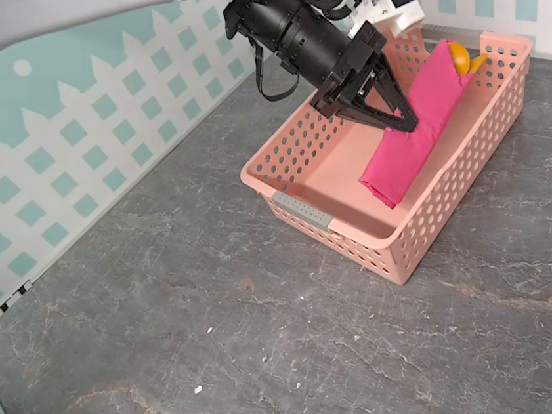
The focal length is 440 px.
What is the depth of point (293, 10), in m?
0.416
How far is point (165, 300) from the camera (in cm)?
52.7
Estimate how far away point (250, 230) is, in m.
0.554
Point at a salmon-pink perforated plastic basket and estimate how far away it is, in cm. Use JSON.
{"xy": [436, 227], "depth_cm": 44.6}
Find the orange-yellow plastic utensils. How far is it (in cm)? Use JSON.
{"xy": [462, 60], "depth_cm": 49.5}
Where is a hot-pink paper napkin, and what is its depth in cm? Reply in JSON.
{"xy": [409, 142], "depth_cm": 46.5}
